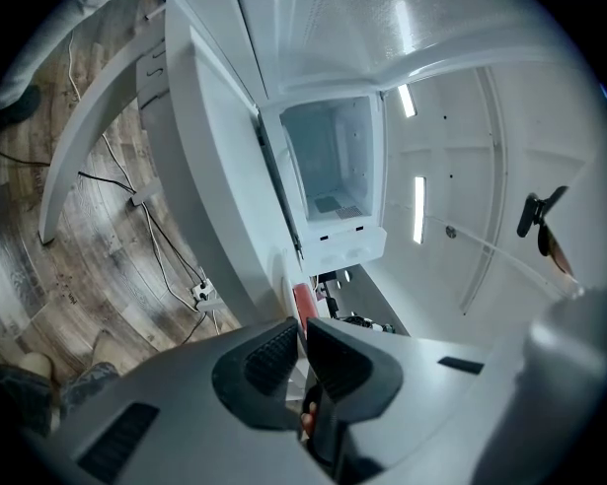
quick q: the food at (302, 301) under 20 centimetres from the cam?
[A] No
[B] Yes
B
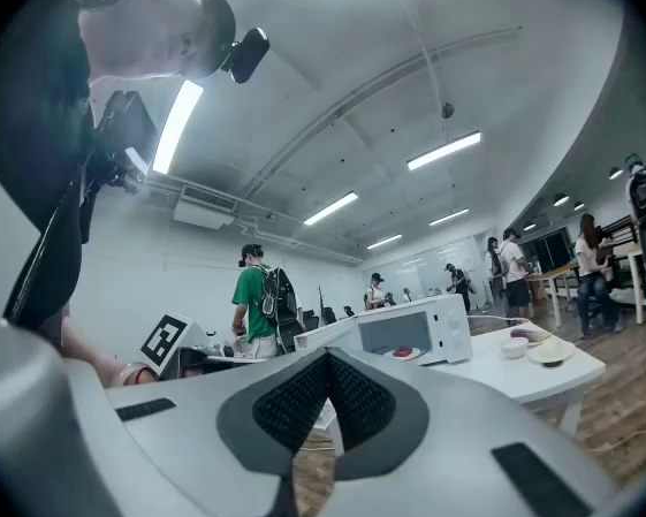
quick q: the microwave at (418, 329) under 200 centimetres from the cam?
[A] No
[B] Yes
B
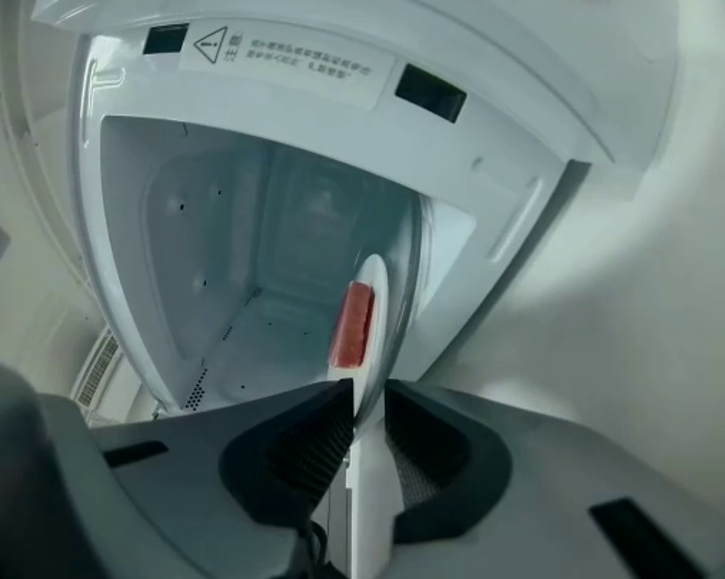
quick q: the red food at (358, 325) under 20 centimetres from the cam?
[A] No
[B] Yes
B
